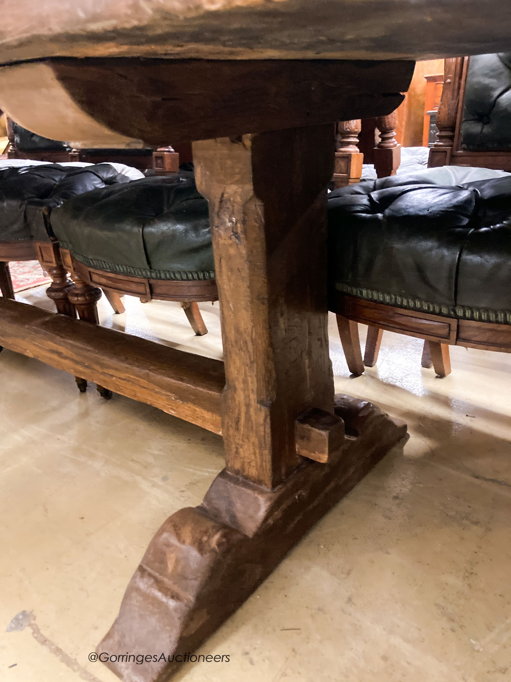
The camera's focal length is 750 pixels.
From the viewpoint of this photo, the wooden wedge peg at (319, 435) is 1.25 m away.
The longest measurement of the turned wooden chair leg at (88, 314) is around 0.29 m.
